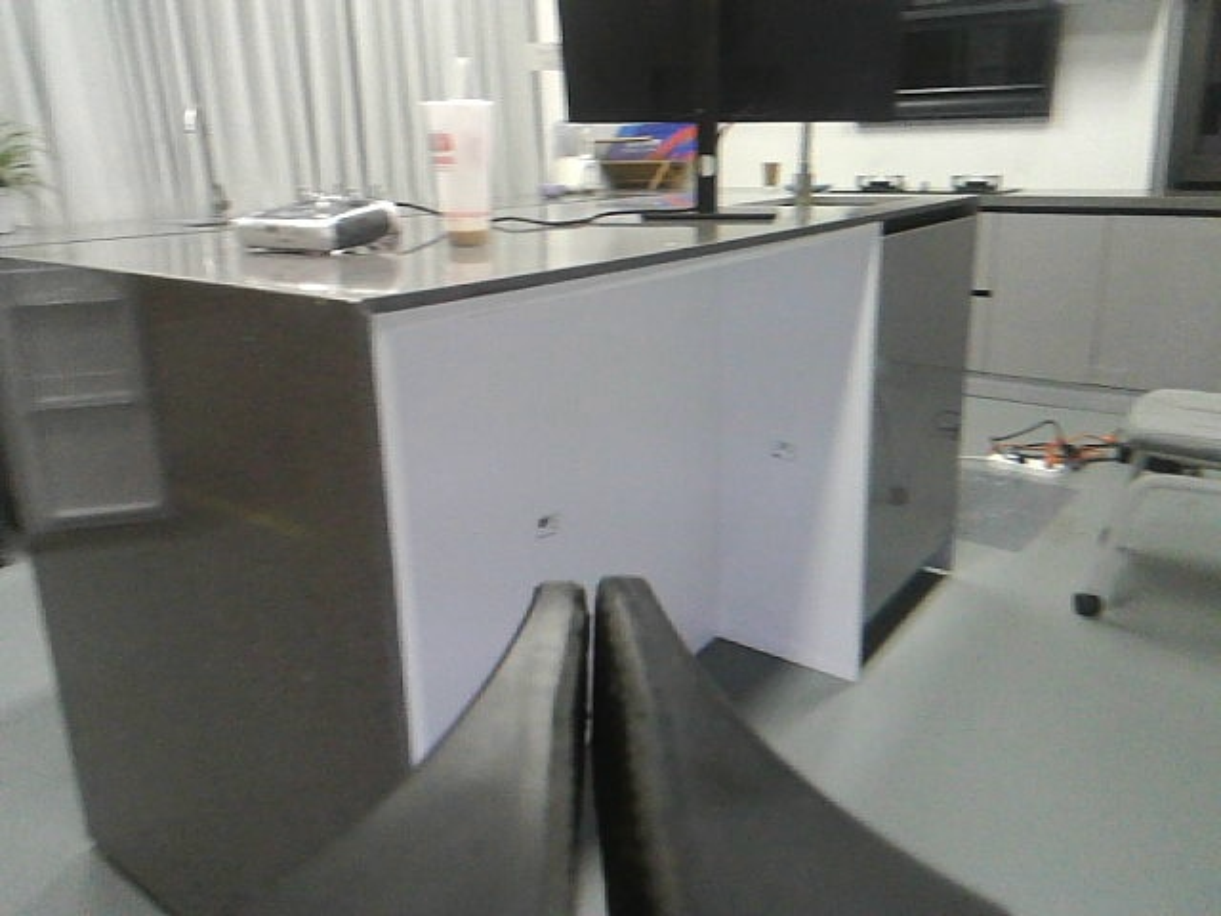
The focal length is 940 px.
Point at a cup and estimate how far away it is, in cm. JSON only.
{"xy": [460, 161], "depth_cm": 121.3}
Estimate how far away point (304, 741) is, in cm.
100.9
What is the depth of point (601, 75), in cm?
175.5
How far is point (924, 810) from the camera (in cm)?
153.1
